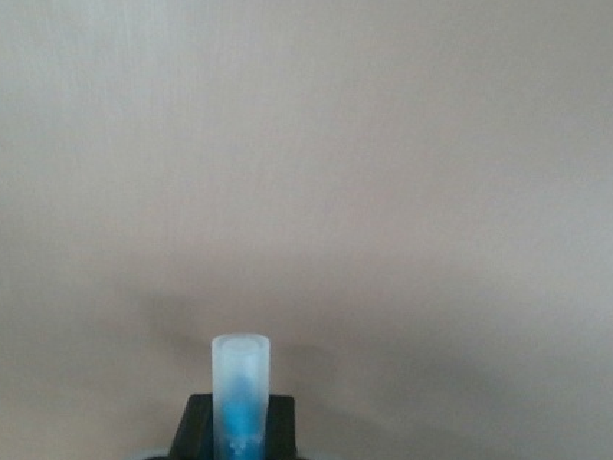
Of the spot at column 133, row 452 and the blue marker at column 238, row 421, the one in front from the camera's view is the blue marker at column 238, row 421.
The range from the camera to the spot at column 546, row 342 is 19.2 centimeters.
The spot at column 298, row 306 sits 18.9 centimeters from the camera.
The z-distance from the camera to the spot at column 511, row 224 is 18.8 centimeters.
